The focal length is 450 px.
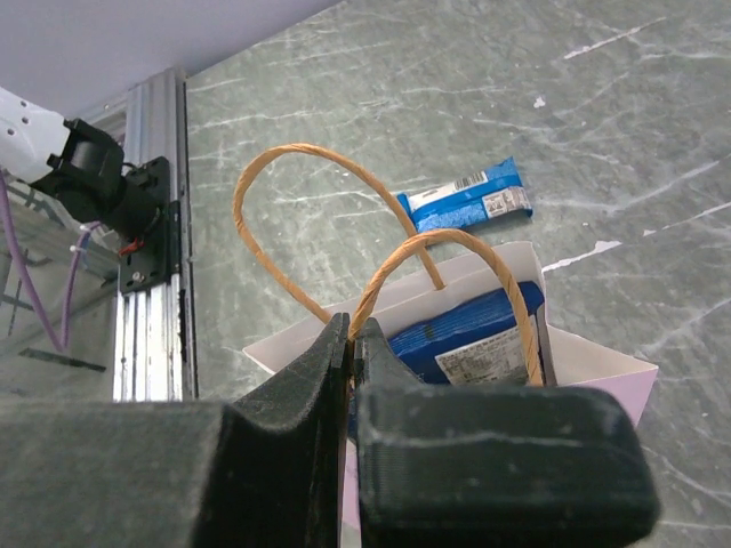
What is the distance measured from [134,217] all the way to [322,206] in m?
0.237

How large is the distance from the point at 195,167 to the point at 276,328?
0.937 feet

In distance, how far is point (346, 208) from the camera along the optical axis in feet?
1.632

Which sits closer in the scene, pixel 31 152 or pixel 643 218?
pixel 643 218

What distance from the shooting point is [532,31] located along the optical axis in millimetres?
516

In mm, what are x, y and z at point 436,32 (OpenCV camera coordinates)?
(80, -302, 565)

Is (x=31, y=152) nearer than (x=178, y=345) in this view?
Yes

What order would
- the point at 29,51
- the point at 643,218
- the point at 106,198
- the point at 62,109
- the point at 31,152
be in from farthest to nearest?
the point at 62,109
the point at 29,51
the point at 106,198
the point at 31,152
the point at 643,218

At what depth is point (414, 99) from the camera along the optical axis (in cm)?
53.0

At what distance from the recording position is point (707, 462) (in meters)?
0.309

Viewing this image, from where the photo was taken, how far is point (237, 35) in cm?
69.9

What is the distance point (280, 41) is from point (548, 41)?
38.1 cm

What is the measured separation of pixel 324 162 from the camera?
1.756ft

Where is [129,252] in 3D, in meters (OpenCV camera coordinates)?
(-0.309, -0.023, 0.564)

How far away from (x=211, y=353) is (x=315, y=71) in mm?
394

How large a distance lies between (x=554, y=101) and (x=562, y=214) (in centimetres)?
13.7

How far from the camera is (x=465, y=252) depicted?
1.400 feet

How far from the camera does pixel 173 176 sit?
1.992 feet

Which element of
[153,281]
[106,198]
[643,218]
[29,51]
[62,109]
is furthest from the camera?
[62,109]

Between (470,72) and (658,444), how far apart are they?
41.9 cm

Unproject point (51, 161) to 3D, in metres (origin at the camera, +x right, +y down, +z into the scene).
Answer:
(-0.319, -0.108, 0.439)

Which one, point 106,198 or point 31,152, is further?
point 106,198

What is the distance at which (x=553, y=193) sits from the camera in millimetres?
426
